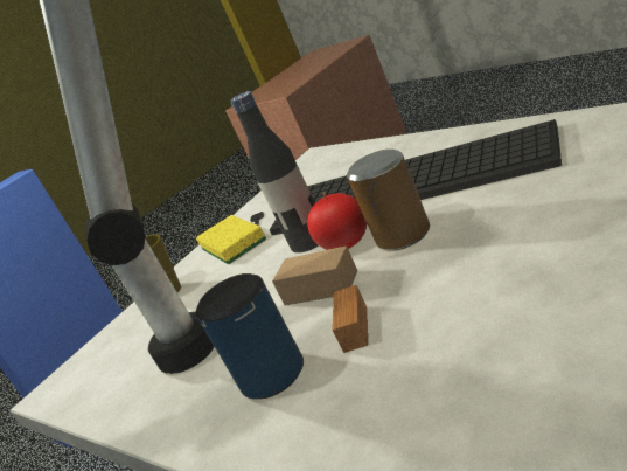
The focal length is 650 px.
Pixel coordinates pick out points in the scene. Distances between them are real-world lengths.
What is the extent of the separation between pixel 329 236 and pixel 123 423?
327mm

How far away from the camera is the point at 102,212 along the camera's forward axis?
70.8cm

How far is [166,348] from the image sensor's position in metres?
0.77

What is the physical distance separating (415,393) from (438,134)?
607mm

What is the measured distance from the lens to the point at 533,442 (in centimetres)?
49.4

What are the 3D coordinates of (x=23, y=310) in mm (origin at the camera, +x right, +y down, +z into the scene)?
(-995, 255, 2275)

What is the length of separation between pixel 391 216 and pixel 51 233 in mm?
1866

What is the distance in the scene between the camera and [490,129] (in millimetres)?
1028

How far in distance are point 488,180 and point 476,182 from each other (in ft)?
0.05

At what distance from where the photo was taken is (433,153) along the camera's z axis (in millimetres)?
994

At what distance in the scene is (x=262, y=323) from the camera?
2.101 ft

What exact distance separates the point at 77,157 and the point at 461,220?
18.05 inches

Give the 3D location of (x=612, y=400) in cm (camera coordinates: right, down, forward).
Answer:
(22.4, 12.3, 49.6)

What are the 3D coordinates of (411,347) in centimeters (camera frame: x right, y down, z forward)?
(9.6, 10.9, 64.6)

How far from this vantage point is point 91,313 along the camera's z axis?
2.46 meters

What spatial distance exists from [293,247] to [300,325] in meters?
0.19

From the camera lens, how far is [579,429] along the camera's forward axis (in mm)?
486

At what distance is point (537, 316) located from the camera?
2.001 feet
